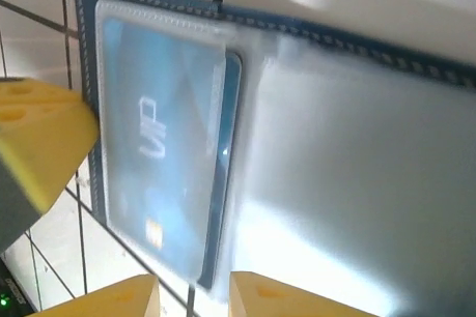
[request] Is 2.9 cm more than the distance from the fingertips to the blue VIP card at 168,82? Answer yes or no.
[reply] no
